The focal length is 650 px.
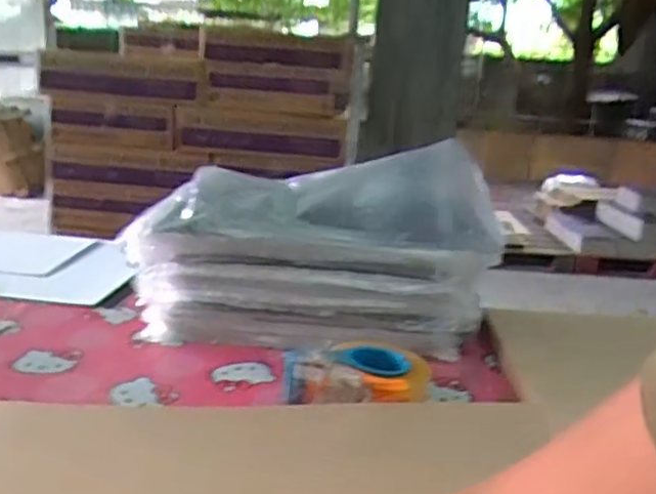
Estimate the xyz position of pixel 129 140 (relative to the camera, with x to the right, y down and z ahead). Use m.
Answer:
(-0.601, -0.321, 1.964)

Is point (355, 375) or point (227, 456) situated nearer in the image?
point (227, 456)

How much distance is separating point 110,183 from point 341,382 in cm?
154.0

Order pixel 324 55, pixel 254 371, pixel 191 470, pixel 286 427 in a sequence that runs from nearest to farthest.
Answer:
1. pixel 191 470
2. pixel 286 427
3. pixel 254 371
4. pixel 324 55

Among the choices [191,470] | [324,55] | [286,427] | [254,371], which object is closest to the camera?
[191,470]

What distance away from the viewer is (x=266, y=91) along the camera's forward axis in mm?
1897

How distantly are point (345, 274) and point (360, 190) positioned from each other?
259 mm

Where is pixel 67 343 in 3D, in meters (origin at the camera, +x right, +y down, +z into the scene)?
(-0.356, 0.132, 0.880)

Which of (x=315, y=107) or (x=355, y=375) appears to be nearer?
(x=355, y=375)

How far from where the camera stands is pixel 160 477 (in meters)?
0.60

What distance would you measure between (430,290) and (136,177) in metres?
1.41

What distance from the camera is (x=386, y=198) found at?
3.697 ft

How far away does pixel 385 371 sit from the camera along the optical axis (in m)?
0.78

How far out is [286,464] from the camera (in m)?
0.65

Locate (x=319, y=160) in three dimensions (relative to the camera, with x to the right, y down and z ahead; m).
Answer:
(-0.027, -0.282, 2.119)

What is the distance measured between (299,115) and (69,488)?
4.879 ft

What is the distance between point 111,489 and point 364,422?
10.09 inches

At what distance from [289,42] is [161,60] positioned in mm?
417

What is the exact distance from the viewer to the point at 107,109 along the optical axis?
1860 millimetres

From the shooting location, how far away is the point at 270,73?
75.76 inches

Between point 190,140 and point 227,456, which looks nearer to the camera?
point 227,456

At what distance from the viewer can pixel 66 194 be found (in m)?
2.05

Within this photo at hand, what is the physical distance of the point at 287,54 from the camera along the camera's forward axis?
6.592ft
